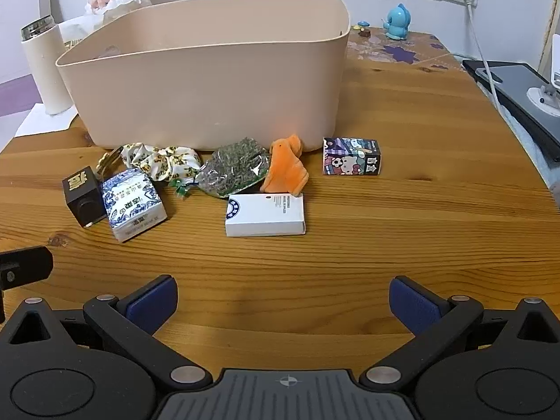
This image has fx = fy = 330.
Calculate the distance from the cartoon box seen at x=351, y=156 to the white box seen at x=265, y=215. Roughly 9.4 cm
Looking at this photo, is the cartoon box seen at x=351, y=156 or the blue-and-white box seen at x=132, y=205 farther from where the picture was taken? The cartoon box
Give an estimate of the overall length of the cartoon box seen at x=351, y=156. Roughly 5.2 cm
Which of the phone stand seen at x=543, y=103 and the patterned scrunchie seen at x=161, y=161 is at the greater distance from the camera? The phone stand
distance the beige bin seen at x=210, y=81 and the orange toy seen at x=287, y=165 Roughly 9.4 cm
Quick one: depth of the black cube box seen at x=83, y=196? Roughly 24.6 cm
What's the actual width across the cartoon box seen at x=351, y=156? Roughly 3.4 cm
